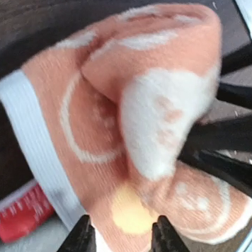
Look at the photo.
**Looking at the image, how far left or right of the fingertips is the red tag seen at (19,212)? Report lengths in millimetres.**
Probably 45 millimetres to the left.

